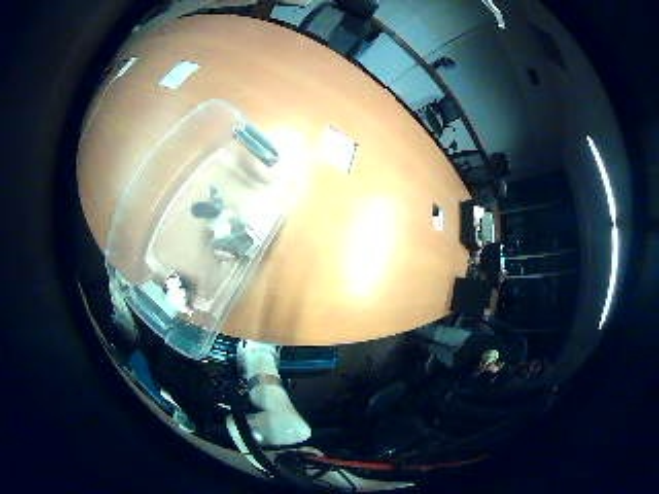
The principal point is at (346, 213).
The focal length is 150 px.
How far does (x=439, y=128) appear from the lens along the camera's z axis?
6.954 ft

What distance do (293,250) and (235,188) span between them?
242mm

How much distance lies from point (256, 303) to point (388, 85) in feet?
10.470

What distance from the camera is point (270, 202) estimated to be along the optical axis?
0.404 metres

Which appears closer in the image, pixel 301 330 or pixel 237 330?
pixel 237 330

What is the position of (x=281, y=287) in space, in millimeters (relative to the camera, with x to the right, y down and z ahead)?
(-196, 219, 393)

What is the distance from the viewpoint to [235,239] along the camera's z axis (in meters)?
0.262

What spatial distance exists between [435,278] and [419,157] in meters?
0.799

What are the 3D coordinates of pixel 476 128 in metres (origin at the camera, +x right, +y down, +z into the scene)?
(2.535, -1.637, 2.217)

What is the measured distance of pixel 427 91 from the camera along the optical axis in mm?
1976

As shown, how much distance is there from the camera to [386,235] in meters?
0.649

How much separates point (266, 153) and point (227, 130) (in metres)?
0.141

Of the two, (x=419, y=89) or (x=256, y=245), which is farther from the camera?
(x=419, y=89)

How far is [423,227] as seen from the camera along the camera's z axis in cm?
82.8

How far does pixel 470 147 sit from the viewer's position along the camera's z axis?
260.8 cm

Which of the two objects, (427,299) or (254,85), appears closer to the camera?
(254,85)

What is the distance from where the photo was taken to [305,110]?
0.518m

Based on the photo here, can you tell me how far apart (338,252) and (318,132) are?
0.445m

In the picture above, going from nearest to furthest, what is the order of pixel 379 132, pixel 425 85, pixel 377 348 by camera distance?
pixel 379 132 < pixel 377 348 < pixel 425 85

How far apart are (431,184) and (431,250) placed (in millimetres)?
443

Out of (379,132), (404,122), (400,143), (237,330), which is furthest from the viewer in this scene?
(404,122)

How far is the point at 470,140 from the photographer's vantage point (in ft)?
8.183

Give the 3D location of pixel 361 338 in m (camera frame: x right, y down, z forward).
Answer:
(0.050, 0.512, 0.503)
